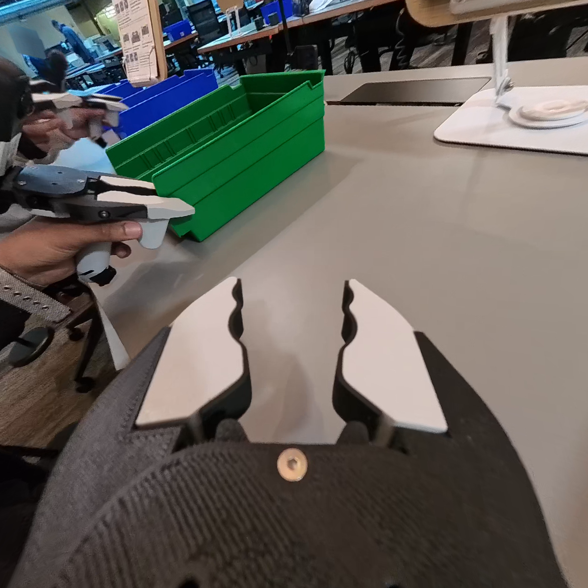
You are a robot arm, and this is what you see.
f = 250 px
Question: Where along the depth axis is pixel (32,456), counting from the camera? Use inches.
Answer: 28.1 inches

Question: Distance between pixel (32,456) and pixel (136,403) please
Use inches.
Answer: 41.7 inches

Question: In terms of distance from the camera, does pixel (73,349) exceed pixel (498,241)?
Answer: yes

Question: what is distance of pixel (375,116) to the camera
Use inches.
Answer: 17.8 inches

Question: Can you tell how far pixel (197,284) is from the camera? Use inches.
Answer: 11.7 inches

Question: How much distance separates the camera from pixel (136,403)? Use inches.
Answer: 2.6 inches

Question: camera to pixel (67,386) distance pls
Use inches.
Answer: 46.3 inches

Question: Between pixel (73,349) and pixel (67,386), what's the distance? Use inches.
Answer: 8.8 inches

